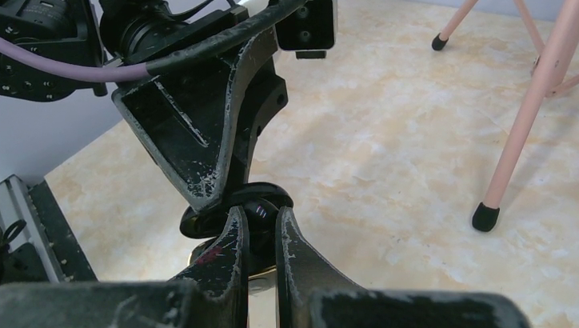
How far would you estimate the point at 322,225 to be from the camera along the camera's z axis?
392 millimetres

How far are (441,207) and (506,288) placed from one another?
0.096m

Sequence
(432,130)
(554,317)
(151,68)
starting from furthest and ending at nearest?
(432,130) → (554,317) → (151,68)

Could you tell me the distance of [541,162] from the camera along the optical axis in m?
0.378

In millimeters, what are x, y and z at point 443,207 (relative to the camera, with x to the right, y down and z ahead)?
(163, 46, 371)

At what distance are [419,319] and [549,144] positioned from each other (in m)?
0.454

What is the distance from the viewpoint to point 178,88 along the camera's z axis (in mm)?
183

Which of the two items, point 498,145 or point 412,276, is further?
point 498,145

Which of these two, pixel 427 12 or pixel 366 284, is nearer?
pixel 366 284

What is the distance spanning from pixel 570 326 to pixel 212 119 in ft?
1.042

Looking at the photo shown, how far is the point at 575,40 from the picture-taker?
1.130 feet

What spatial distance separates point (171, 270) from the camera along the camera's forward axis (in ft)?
1.309

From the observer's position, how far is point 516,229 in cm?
33.8

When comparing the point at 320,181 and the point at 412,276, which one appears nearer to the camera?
the point at 412,276

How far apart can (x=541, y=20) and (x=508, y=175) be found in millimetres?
372

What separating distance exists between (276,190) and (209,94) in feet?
0.211

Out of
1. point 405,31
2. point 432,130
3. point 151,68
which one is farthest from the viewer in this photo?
point 405,31

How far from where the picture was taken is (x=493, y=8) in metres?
0.581

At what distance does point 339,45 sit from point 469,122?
0.942ft

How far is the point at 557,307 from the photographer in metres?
0.287

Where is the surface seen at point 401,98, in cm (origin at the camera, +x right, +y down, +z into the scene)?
(15.8, -9.3, 49.9)

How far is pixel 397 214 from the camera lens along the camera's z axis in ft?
1.244

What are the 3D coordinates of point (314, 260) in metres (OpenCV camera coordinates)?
(0.007, 0.026, 0.092)
